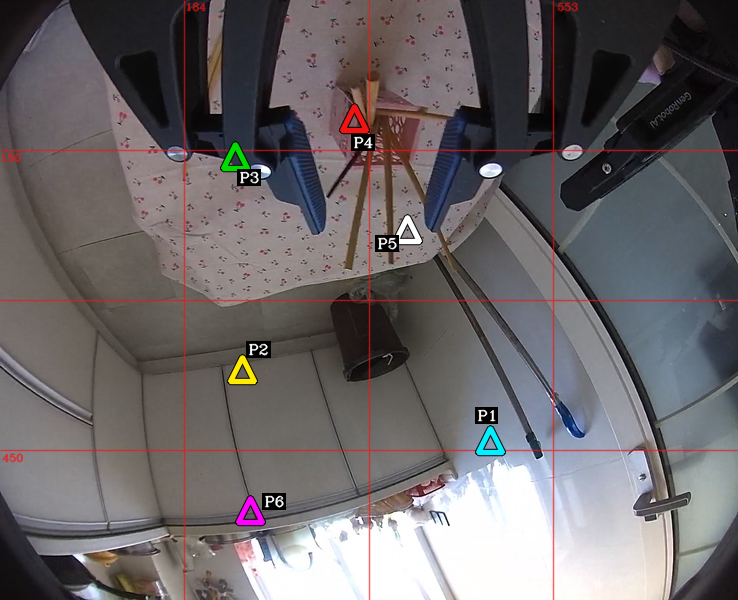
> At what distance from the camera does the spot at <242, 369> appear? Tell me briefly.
It's about 1075 millimetres away.
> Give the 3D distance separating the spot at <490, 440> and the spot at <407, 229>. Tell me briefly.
About 736 millimetres, straight-line.
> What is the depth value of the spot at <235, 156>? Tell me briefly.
That's 62 millimetres.
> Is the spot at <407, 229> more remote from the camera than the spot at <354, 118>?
yes
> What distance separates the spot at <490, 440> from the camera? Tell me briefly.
797 millimetres.
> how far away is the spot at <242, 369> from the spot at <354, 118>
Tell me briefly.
They're about 1108 millimetres apart.
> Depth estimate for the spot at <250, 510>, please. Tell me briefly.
It's roughly 737 millimetres from the lens.
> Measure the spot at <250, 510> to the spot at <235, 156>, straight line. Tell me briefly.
Around 1136 millimetres.
